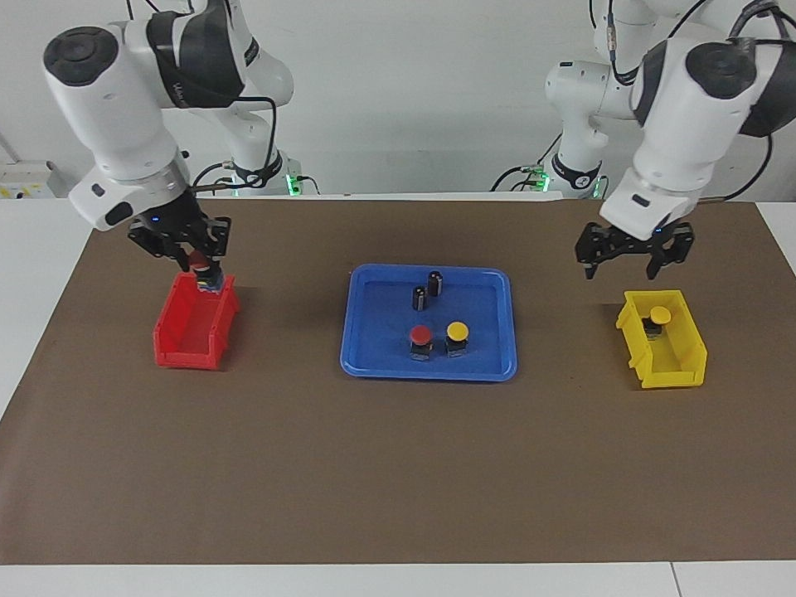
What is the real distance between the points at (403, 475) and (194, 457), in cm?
36.1
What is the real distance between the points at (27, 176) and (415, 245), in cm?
160.0
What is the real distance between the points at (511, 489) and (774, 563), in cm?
41.3
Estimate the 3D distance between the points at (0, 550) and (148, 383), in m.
0.32
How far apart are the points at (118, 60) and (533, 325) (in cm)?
81.5
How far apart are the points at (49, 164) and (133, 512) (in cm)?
159.9
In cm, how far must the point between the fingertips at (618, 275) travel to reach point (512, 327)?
27.5
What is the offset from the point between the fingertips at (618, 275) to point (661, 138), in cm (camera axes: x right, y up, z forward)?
-4.8, 13.6, -23.8
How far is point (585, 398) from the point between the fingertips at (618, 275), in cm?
27.9
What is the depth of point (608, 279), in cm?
110.9
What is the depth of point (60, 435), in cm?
88.8
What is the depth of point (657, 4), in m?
0.72
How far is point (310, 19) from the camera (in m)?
1.49
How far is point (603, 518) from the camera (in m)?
0.82
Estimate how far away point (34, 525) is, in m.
0.81
